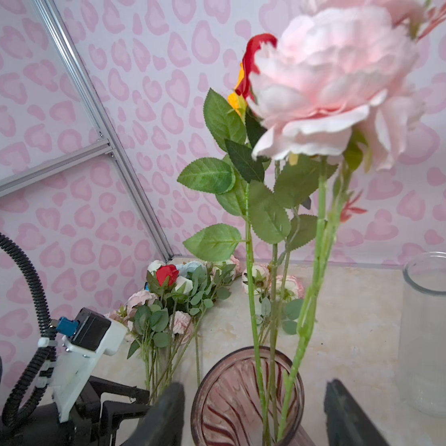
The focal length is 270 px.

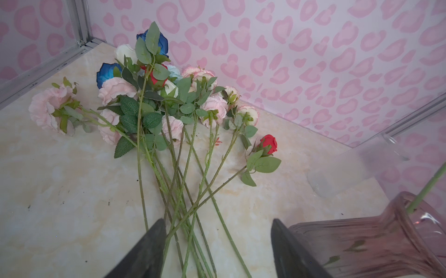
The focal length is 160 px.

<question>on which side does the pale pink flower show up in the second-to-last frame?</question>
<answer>right</answer>
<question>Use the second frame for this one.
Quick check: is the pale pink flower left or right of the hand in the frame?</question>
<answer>left</answer>
